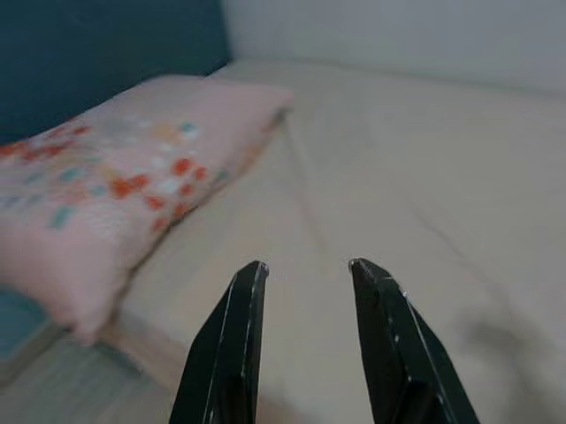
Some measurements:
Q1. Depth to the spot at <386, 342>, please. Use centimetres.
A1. 8.0 centimetres

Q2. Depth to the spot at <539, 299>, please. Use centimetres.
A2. 47.2 centimetres

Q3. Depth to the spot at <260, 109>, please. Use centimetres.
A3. 79.8 centimetres

